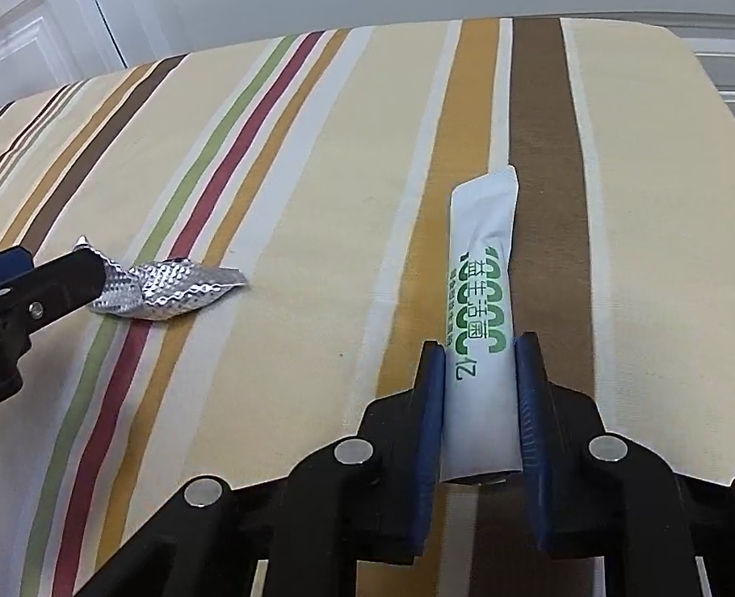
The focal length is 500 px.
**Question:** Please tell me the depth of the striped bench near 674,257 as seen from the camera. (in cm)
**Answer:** 13.8 cm

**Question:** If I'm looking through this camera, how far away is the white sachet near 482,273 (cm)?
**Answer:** 12.8 cm

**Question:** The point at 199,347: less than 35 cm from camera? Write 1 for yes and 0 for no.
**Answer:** 1

